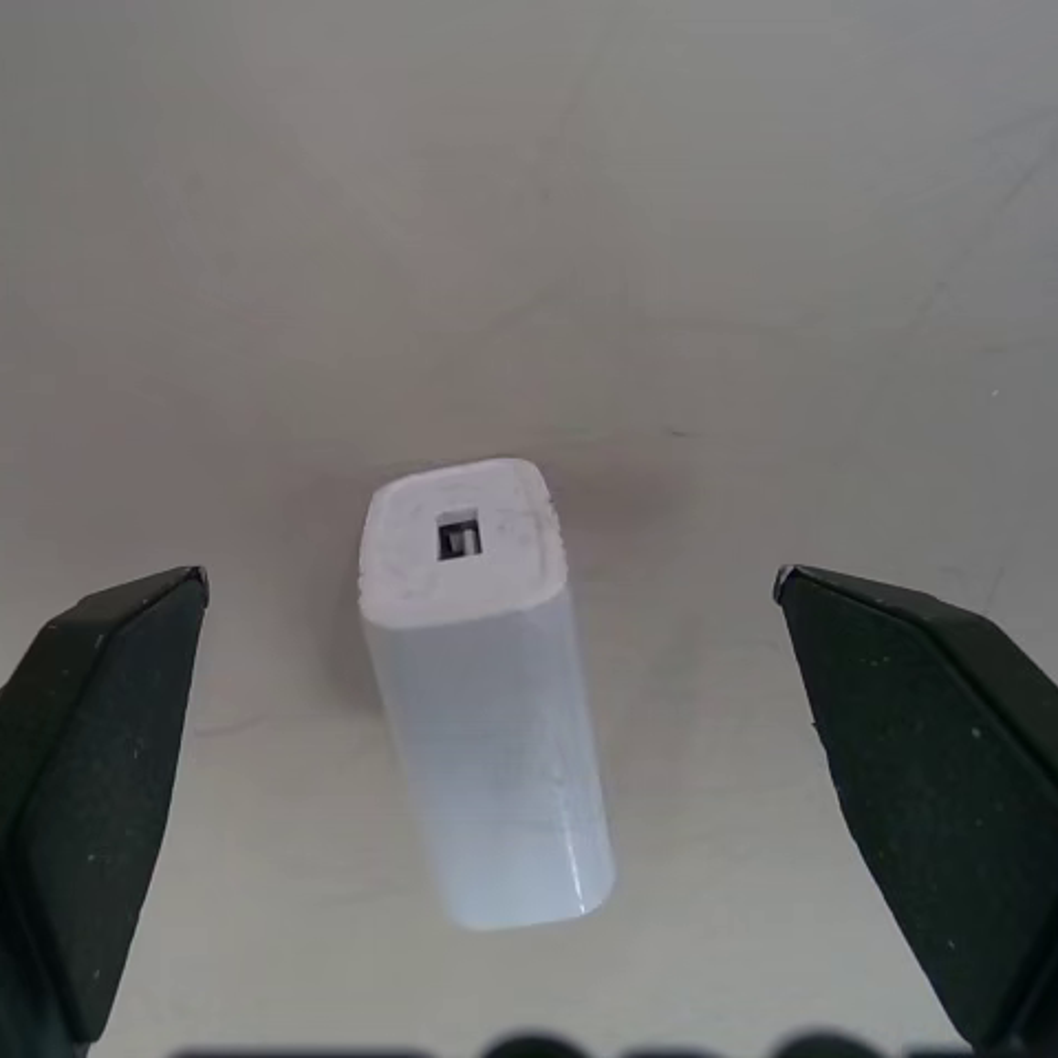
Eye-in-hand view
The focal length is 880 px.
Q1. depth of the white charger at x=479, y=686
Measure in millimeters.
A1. About 95 millimeters from the camera.

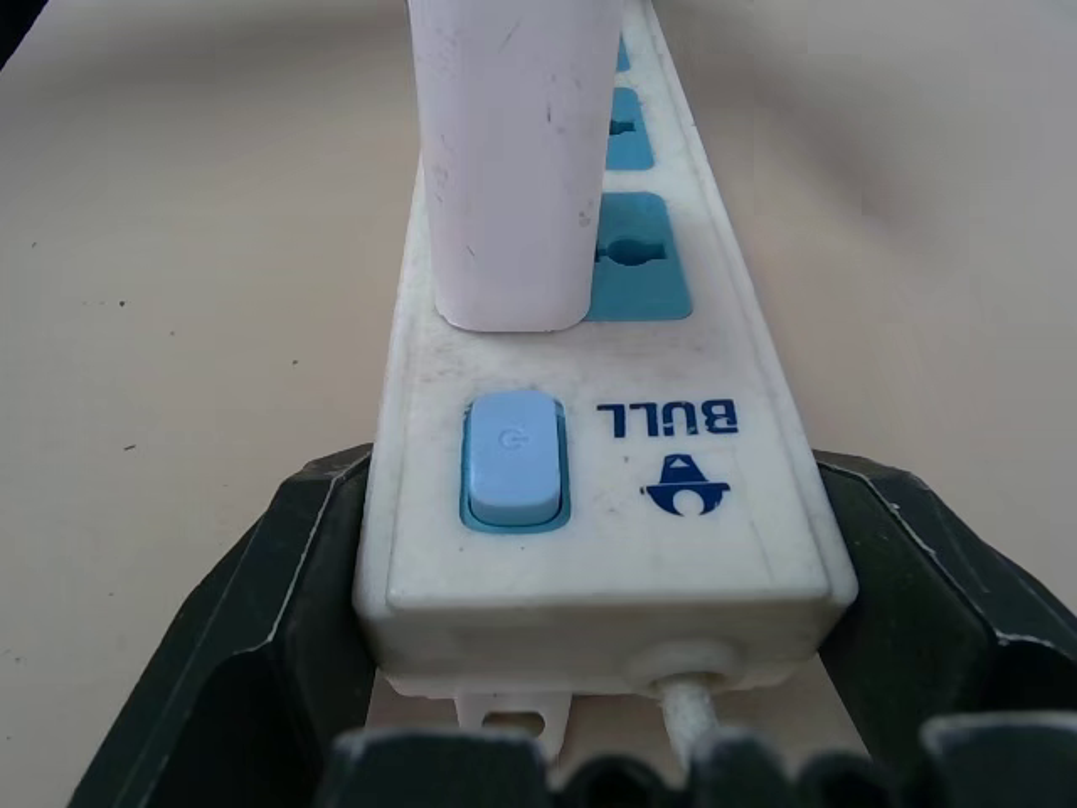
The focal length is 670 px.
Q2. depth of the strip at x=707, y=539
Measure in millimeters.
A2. About 74 millimeters from the camera.

